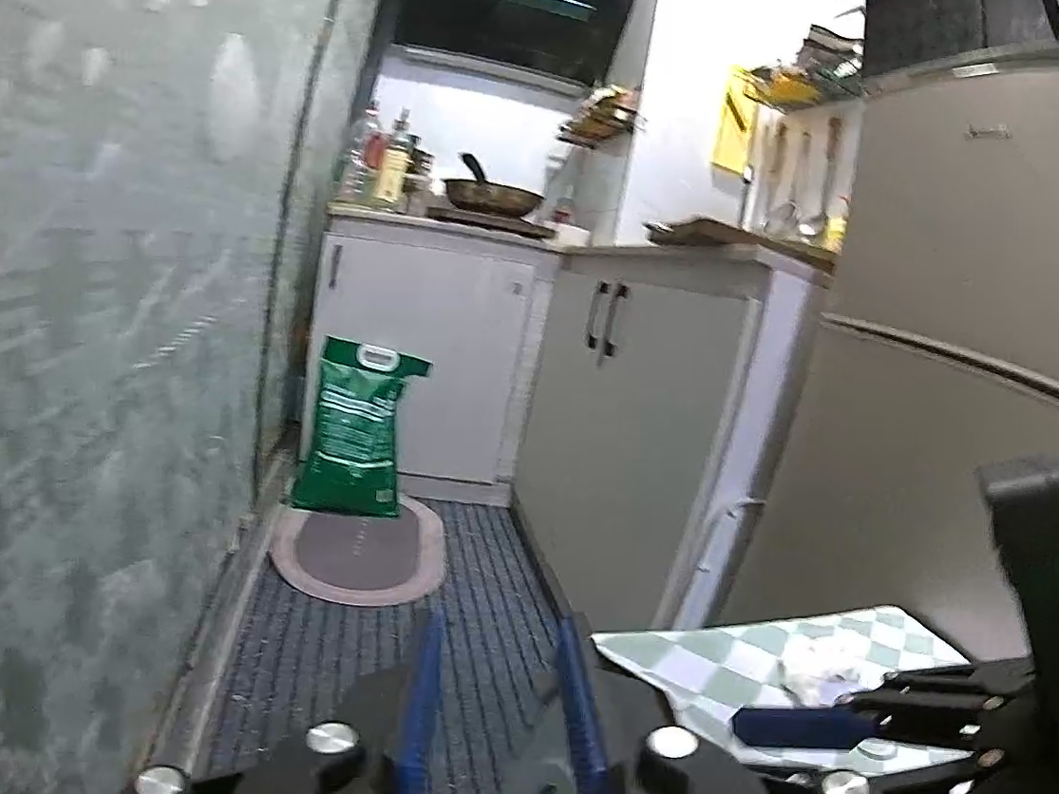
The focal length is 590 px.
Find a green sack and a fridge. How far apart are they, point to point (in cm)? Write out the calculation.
Green sack: pixel (352, 454), depth: about 136.1 cm
Fridge: pixel (980, 342), depth: about 35.7 cm
Gap in the image plane: about 75.5 cm
Depth gap = 136.1 - 35.7 = 100.4 cm
Total distance = sqrt(gap in the image plane^2 + depth gap^2) = sqrt(75.5^2 + 100.4^2) = 125.6 cm
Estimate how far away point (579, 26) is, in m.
1.444
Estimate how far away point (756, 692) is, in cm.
29.4
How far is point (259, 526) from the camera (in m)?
1.067
